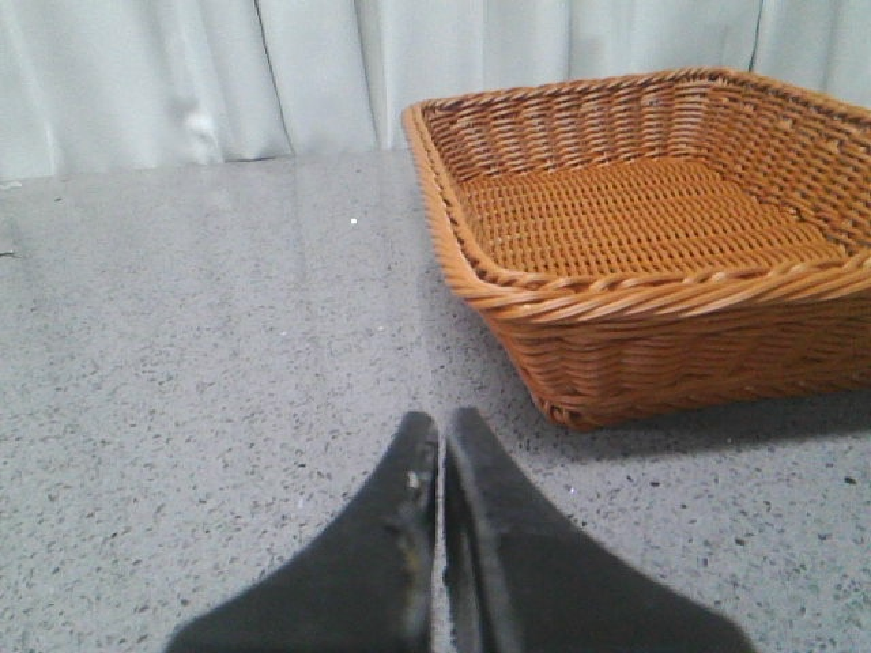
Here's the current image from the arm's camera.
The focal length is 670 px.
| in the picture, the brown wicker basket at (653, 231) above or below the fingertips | above |
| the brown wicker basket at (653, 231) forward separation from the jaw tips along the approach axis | 264 millimeters |
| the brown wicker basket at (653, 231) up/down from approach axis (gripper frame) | down by 24 millimeters |
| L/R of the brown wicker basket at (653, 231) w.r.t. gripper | right |
